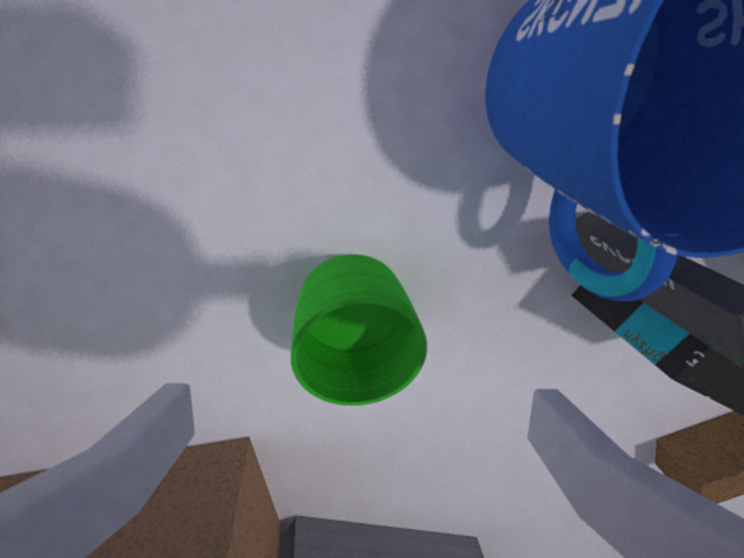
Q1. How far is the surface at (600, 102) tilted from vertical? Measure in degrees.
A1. 1 deg

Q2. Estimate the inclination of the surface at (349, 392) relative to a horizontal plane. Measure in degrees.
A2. 90 deg

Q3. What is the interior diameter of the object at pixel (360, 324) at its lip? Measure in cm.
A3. 5.1 centimetres

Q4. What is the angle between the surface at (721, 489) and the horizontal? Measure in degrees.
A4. 0 deg

